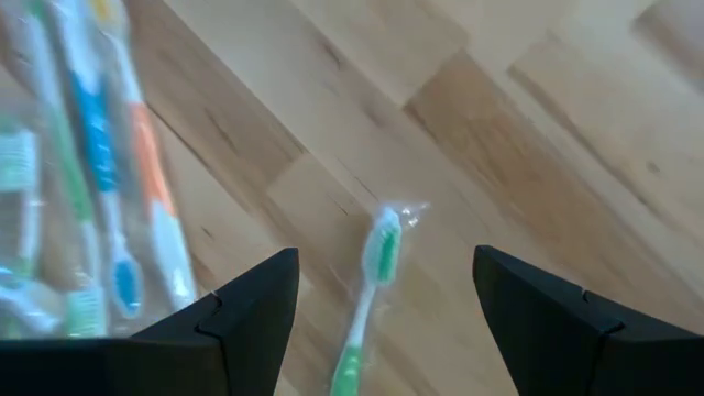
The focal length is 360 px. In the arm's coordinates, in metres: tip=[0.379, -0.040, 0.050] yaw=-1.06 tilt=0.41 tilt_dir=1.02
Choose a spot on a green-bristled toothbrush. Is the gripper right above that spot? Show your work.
Green-bristled toothbrush: pixel (382, 246)
Where the gripper would land: (407, 237)
Gap right in the picture ~ -0.010 m
Gap up in the picture ~ -0.004 m
Picture right, in the arm's axes = (cos(yaw), sin(yaw)) = (cos(-1.06), sin(-1.06)) = (0.489, -0.872)
Picture up, in the arm's axes = (-sin(yaw), cos(yaw)) = (0.872, 0.489)
Move = gap right * picture right + gap up * picture up = -0.010 * (0.489, -0.872) + (-0.004) * (0.872, 0.489) = (-0.008, 0.007) m
Goal = tip + move = (0.379, -0.040) + (-0.008, 0.007) = (0.371, -0.033) m
Distance to move = sqrt((-0.008)**2 + 0.007**2) = 0.011 m
Lined up (within 0.02 m)? 0.011 < 0.02, so yes
